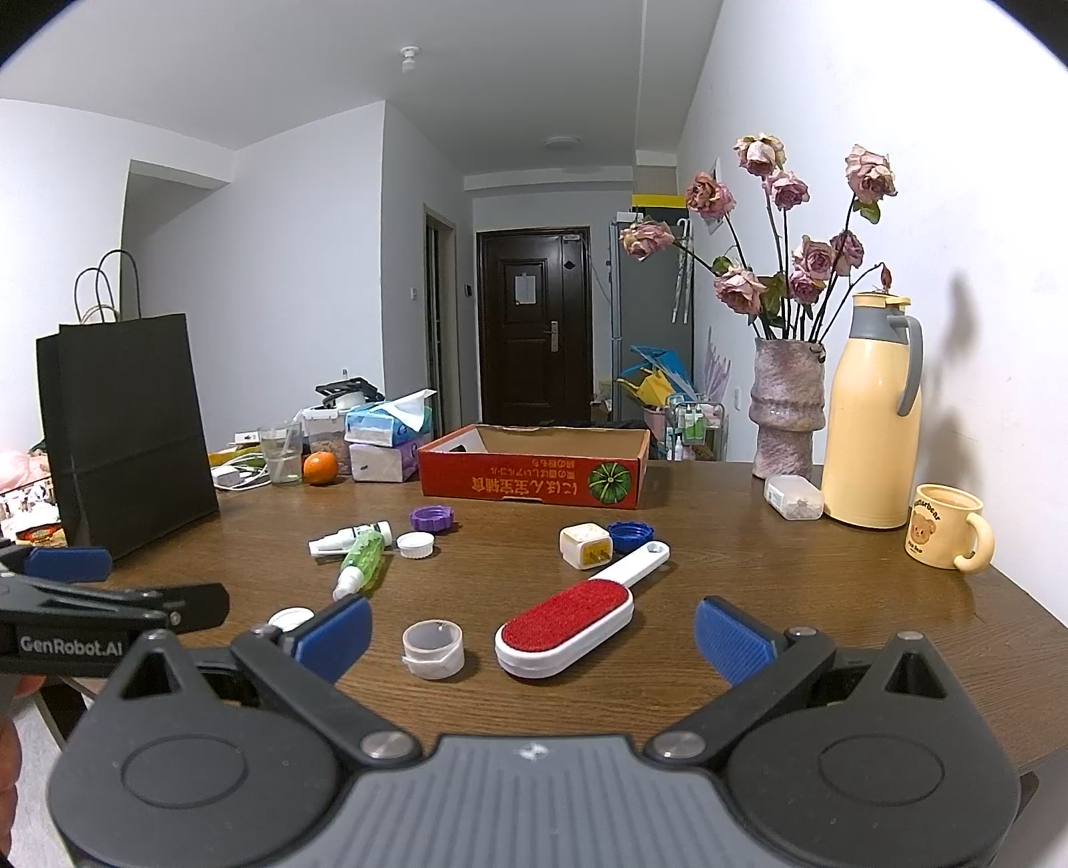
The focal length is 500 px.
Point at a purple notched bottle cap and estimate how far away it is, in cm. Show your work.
Pixel: (432, 519)
Edges: (410, 519), (453, 519)
Size in pixels = 453 - 410 = 43 px
Actual size: about 5.3 cm
Distance from the camera = focal length * actual size / size in pixels = 500 * 5.3 / 43 = 61.6 cm
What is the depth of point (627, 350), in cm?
323.2
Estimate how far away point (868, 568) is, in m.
0.456
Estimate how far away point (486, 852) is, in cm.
3.8
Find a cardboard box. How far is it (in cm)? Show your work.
Pixel: (484, 462)
Edges: (419, 462), (645, 469)
Size in pixels = sqrt((645 - 419)^2 + (469 - 462)^2) = 226 px
Actual size: about 32.9 cm
Distance from the camera = focal length * actual size / size in pixels = 500 * 32.9 / 226 = 72.8 cm
